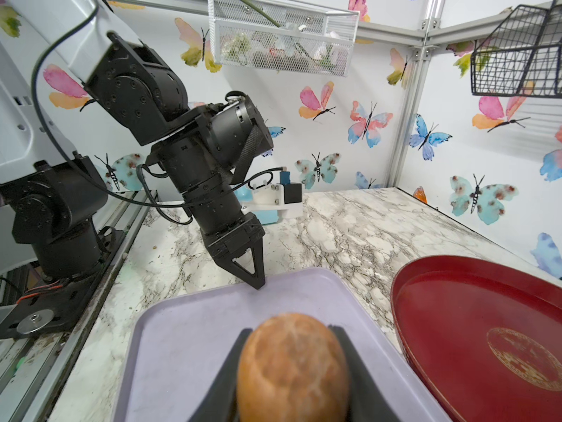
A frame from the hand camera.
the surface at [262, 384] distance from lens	2.4 in
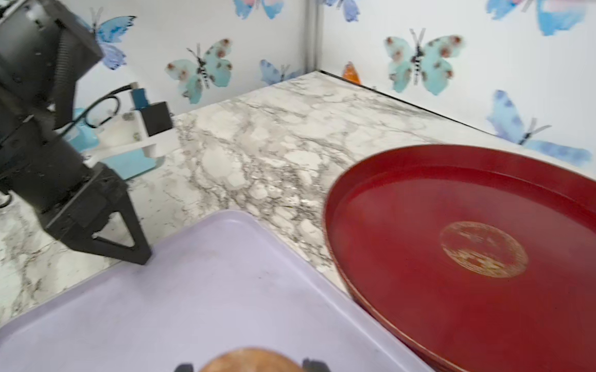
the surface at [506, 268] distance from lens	13.6 in
